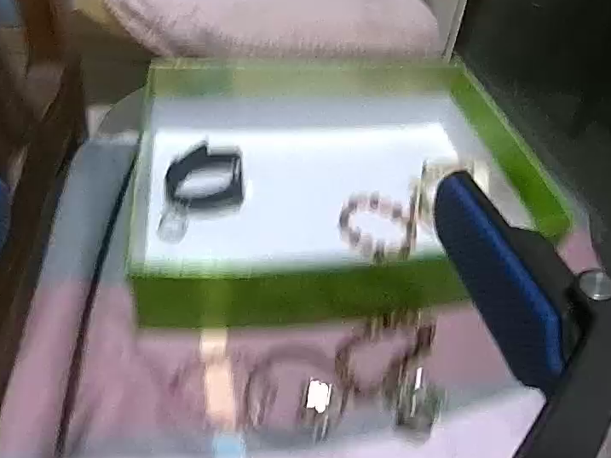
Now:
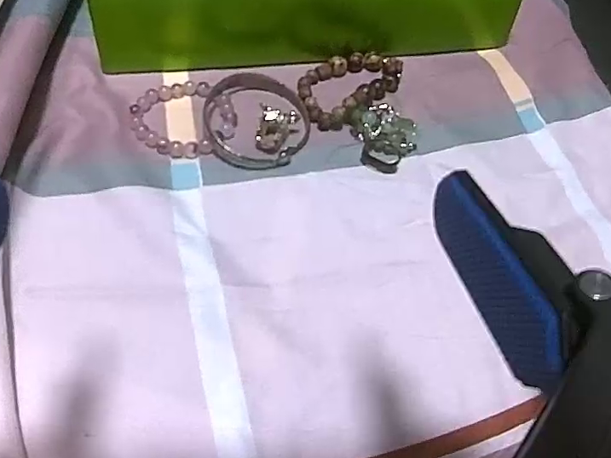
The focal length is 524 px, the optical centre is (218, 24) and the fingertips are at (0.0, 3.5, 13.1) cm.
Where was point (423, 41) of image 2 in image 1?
[455, 297]
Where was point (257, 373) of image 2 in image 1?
out of view
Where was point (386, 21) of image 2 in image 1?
[420, 278]
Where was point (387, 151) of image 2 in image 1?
[419, 413]
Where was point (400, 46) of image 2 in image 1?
[434, 297]
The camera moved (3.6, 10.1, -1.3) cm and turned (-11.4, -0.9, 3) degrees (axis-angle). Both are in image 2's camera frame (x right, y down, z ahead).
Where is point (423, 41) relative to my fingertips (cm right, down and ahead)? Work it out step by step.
In image 1: (455, 297)
Lens distortion: too large to triangulate
Depth ≈ 31.8 cm
Right of the camera ≈ 13.1 cm
Down from the camera ≈ 1.1 cm
From the fingertips = (right, down, depth) - fingertips = (13.1, 1.1, 31.8) - (0.0, 3.5, 13.1) = (13.1, -2.4, 18.7) cm
Between the fingers? no
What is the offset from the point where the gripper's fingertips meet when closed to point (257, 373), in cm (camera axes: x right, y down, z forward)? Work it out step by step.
In image 1: out of view, so can't triangulate
Depth ≈ 17.5 cm
Right of the camera ≈ 1.6 cm
Down from the camera ≈ 14.0 cm
From the fingertips = (right, down, depth) - fingertips = (1.6, 14.0, 17.5) - (0.0, 3.5, 13.1) = (1.6, 10.5, 4.4) cm
Between the fingers? no
